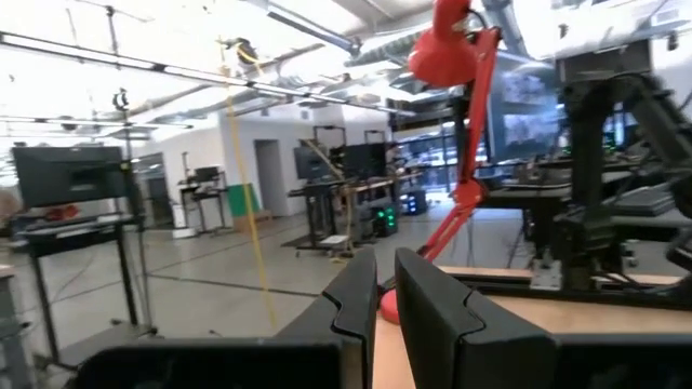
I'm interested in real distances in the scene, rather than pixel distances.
> Find the distance between the spot at pixel (x=340, y=286) and the spot at pixel (x=274, y=277).
Going straight from the spot at pixel (x=340, y=286) to the spot at pixel (x=274, y=277) covers 4.03 m.
> Find the distance between the spot at pixel (x=207, y=93) and the spot at pixel (x=350, y=305).
Going straight from the spot at pixel (x=207, y=93) to the spot at pixel (x=350, y=305) covers 6.33 m.
> Find the distance between the spot at pixel (x=297, y=86) and the spot at pixel (x=414, y=232).
Going straight from the spot at pixel (x=297, y=86) to the spot at pixel (x=414, y=232) covers 2.96 m.
> How much distance separates the camera from the spot at pixel (x=350, y=305)?
Measured from the camera, the spot at pixel (x=350, y=305) is 0.07 m away.
> I'm checking: the spot at pixel (x=274, y=277) further than 6.1 m from the camera?
no
> I'd like the distance from the camera to the spot at pixel (x=297, y=86).
From the look of it, the spot at pixel (x=297, y=86) is 5.63 m from the camera.
> Which would the camera see as farther away: the spot at pixel (x=207, y=93) or the spot at pixel (x=340, y=286)?
Of the two, the spot at pixel (x=207, y=93) and the spot at pixel (x=340, y=286), the farther is the spot at pixel (x=207, y=93).
